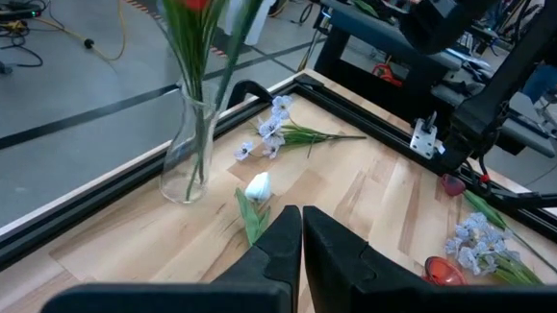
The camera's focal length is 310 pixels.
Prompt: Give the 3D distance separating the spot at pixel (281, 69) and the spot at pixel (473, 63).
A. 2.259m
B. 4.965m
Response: A. 2.259m

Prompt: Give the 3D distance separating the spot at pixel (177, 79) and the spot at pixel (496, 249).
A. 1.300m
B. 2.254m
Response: B. 2.254m

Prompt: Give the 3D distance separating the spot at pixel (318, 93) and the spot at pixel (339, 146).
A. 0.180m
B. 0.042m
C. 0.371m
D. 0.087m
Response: A. 0.180m

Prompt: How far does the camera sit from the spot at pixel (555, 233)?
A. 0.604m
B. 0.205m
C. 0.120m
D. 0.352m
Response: A. 0.604m

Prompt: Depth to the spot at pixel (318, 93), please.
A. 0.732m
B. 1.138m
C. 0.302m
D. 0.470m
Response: A. 0.732m

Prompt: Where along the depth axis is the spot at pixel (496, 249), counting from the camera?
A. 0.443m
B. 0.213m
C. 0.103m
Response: A. 0.443m

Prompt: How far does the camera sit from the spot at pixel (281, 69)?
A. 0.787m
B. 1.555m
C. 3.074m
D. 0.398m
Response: C. 3.074m

